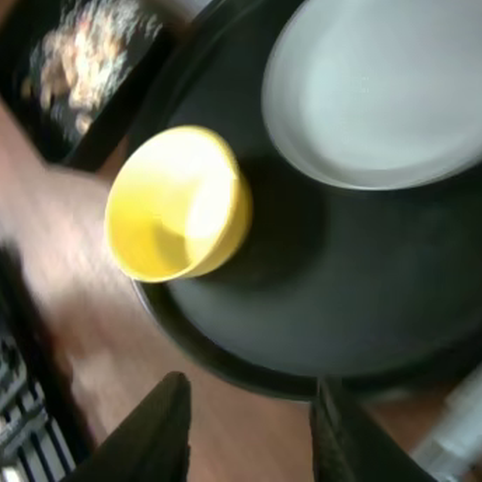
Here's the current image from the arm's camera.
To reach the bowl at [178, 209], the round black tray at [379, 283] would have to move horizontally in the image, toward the left.
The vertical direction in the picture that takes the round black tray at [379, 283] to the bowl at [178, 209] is up.
